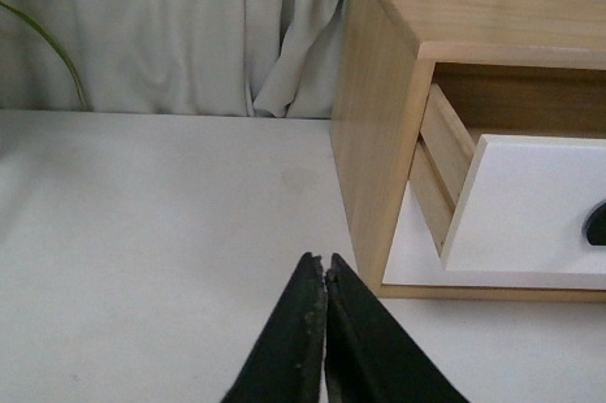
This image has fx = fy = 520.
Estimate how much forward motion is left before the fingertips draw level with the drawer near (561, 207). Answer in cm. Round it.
13

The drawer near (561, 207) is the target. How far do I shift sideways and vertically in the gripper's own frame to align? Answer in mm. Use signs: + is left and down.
(-131, 67)

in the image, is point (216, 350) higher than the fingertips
no

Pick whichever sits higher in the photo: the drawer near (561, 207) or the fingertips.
the drawer near (561, 207)

